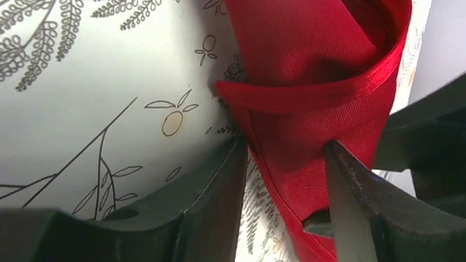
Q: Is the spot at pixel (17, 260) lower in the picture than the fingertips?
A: yes
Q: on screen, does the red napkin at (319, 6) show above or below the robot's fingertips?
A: above
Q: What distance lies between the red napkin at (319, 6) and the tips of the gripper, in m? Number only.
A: 0.059
